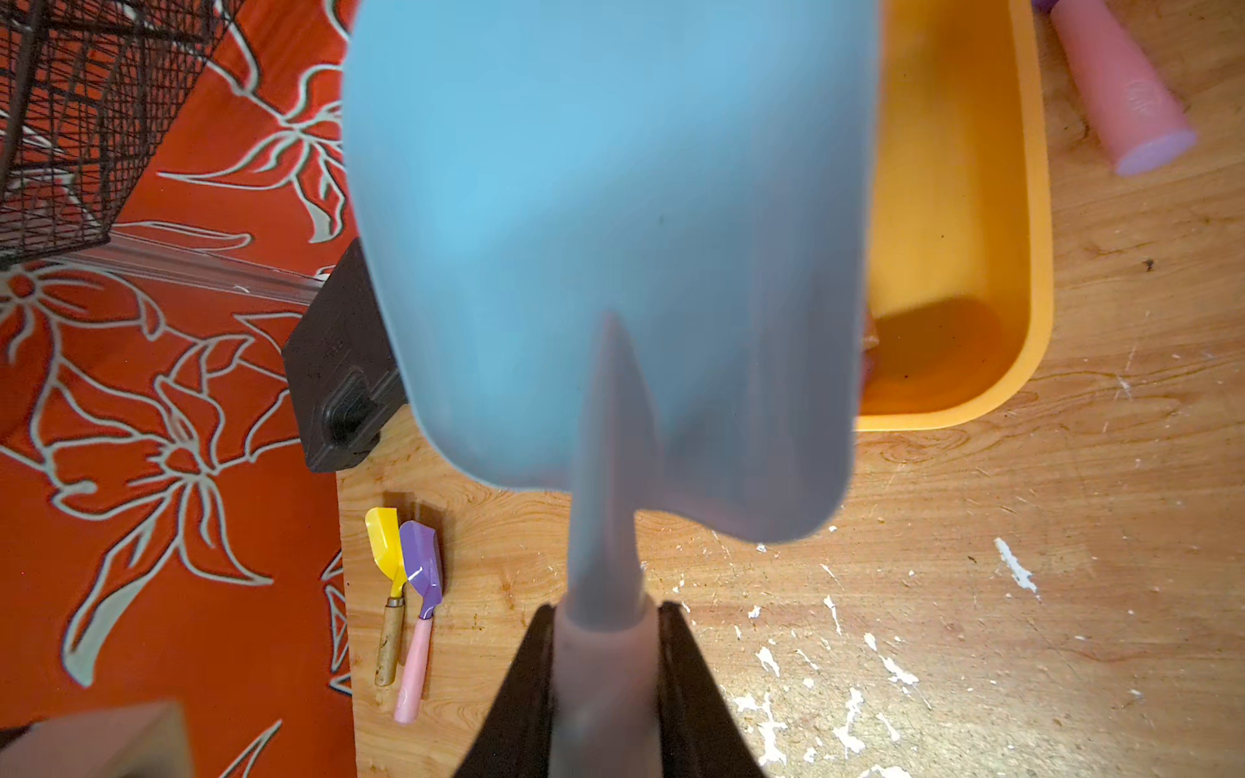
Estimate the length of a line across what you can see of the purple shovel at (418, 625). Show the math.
Physical size ~ 21.9 cm
Opposite edges: (416, 717), (422, 524)
Size in the image = sqrt((422 - 416)**2 + (717 - 524)**2) = 193 px
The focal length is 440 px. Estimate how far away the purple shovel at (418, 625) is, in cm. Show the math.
Depth = focal length * physical size / size in the image = 440 * 21.9 / 193 = 49.9 cm
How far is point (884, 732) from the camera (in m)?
0.273
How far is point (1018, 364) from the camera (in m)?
0.196
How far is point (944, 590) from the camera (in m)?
0.261
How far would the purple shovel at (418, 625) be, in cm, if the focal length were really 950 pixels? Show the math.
Depth = focal length * physical size / size in the image = 950 * 21.9 / 193 = 107.8 cm
